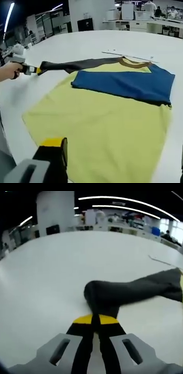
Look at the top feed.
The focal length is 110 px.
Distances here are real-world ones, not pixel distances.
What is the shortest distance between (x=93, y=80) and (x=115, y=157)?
0.781ft

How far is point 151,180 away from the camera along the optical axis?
11.3 cm

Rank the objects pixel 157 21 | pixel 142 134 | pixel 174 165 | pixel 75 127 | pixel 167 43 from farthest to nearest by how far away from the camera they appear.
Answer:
1. pixel 157 21
2. pixel 167 43
3. pixel 75 127
4. pixel 142 134
5. pixel 174 165

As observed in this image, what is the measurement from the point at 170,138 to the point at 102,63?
35.8cm

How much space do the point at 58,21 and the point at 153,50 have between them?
6.453 m

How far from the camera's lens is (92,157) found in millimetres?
176

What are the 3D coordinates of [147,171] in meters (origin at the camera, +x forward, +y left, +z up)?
(0.129, -0.079, -0.133)

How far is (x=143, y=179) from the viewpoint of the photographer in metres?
0.120

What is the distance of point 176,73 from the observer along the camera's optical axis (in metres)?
0.298

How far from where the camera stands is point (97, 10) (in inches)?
93.59

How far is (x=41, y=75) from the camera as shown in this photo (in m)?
0.496

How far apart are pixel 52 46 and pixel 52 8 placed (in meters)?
5.972

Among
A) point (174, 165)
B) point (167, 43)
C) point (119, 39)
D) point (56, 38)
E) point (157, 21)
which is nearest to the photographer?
point (174, 165)

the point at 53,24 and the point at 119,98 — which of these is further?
the point at 53,24

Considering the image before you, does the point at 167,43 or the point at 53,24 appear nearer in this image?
the point at 167,43

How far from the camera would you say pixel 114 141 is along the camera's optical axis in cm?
18.9

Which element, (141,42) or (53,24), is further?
(53,24)

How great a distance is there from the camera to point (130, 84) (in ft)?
0.957

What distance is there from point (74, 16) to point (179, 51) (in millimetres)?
3174

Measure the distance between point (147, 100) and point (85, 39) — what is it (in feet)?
2.789

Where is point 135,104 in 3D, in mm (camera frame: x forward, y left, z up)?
(243, -103, -31)

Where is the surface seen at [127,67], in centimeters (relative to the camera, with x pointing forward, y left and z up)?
(37.2, -12.8, 8.6)

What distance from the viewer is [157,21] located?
1.836m
